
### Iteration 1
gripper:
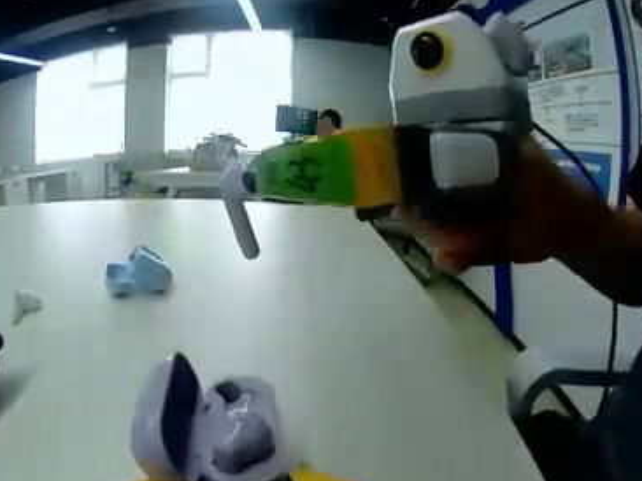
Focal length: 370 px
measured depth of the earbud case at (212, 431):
0.09 meters
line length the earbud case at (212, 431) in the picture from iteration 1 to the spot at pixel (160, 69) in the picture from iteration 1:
5.23 meters

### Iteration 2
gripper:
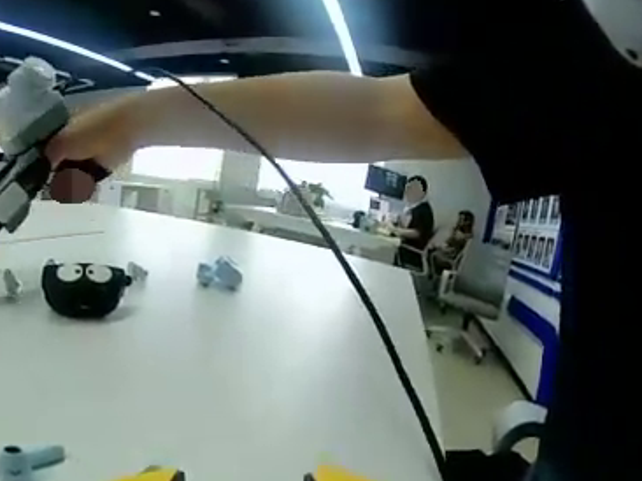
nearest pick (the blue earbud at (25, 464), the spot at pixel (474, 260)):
the blue earbud at (25, 464)
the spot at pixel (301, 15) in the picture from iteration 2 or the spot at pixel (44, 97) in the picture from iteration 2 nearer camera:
the spot at pixel (44, 97) in the picture from iteration 2
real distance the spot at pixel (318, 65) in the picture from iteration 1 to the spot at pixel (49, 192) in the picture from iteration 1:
3.80 meters
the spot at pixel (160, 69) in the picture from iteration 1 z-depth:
4.27 meters
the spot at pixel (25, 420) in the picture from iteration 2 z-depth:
0.11 meters
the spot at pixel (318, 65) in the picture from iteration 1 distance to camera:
4.45 meters
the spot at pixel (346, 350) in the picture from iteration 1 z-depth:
0.21 meters
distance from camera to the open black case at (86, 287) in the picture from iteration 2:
0.23 meters
